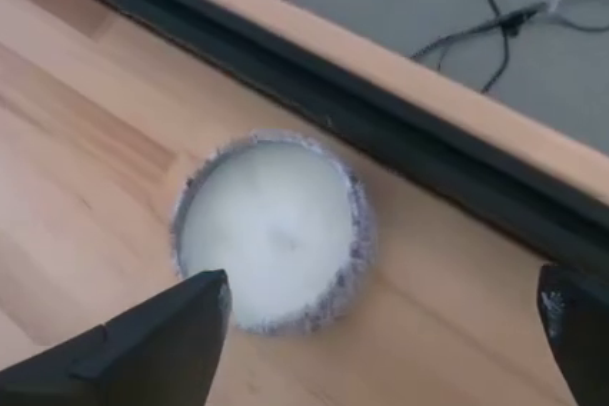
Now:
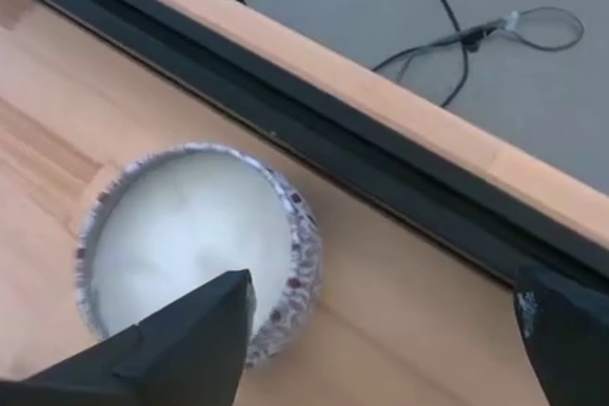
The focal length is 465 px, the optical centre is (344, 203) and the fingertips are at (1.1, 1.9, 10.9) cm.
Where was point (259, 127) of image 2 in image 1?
[318, 119]
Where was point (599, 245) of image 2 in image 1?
out of view
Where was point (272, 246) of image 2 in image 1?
[334, 222]
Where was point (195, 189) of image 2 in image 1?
[267, 174]
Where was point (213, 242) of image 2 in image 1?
[281, 220]
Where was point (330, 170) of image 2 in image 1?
[385, 157]
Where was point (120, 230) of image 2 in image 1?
[203, 210]
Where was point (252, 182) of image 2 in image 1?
[316, 166]
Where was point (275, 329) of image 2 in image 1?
[340, 294]
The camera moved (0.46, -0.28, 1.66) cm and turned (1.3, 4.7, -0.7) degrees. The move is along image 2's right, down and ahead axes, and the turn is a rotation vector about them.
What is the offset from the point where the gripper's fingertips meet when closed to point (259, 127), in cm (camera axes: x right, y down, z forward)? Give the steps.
Same point in image 1: (318, 119)
Lens distortion: small
With the camera's turn undone = (318, 119) rotated by (-1.3, -4.7, 0.7) degrees = (281, 129)
Shift in x = 281 - 259 = 22 px
Pixels from centre = 281 - 344 = -63 px
Depth = (focal length × move right - pixels from centre × move ahead) / shift = (465 × 0.46 - (-63) × 1.66) / 22 = (213.9 - (-104.58)) / 22 = 318.48 / 22 = 14.5 cm
Right of the camera = (x - centre x) × depth / focal length = (259 - 344) × 14.5 / 465 = -2.7 cm
Down from the camera = (y - centre y) × depth / focal length = (127 - 203) × 14.5 / 465 = -2.4 cm
From the fingertips = (right, down, depth) - fingertips = (-2.7, -2.4, 14.5) - (1.1, 1.9, 10.9) = (-3.8, -4.3, 3.6) cm
Between the fingers? no
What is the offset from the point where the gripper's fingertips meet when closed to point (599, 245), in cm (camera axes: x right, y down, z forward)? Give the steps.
Same point in image 1: out of view, so can't triangulate
Depth by eye ≈ 12.2 cm
Right of the camera = (x - centre x) × depth / focal length = (599 - 344) × 12.2 / 465 = 6.7 cm
Down from the camera = (y - centre y) × depth / focal length = (245 - 203) × 12.2 / 465 = 1.1 cm
From the fingertips = (right, down, depth) - fingertips = (6.7, 1.1, 12.2) - (1.1, 1.9, 10.9) = (5.6, -0.8, 1.3) cm
Between the fingers? no
